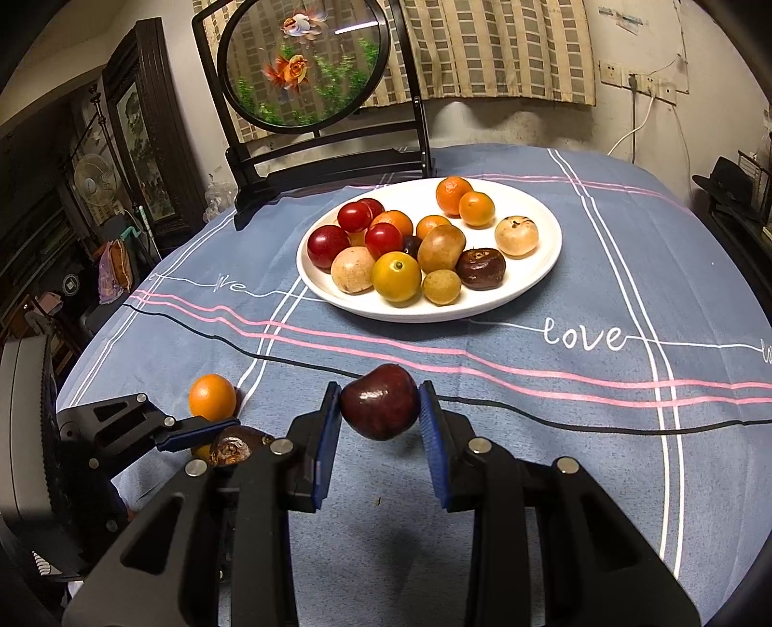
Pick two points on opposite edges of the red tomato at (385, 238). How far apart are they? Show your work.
True span ≈ 3.1 cm
Endpoints: (366, 245), (401, 233)
Span in the image = √((401 − 366)² + (245 − 233)²) = 37 px
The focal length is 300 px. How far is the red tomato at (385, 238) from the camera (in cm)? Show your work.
Depth = focal length × true span ÷ span in the image = 300 × 3.1 ÷ 37 = 25.1 cm
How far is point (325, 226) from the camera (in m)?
0.268
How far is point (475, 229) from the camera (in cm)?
29.6
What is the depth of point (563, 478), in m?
0.058
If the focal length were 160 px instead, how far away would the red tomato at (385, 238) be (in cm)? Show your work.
Depth = focal length × true span ÷ span in the image = 160 × 3.1 ÷ 37 = 13.4 cm
